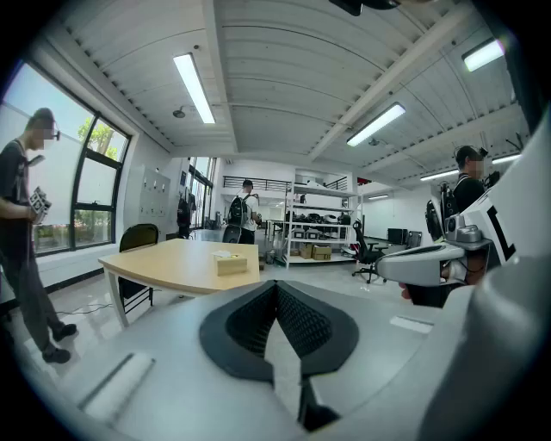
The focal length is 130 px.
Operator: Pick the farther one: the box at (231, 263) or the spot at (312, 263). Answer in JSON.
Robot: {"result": "spot at (312, 263)"}
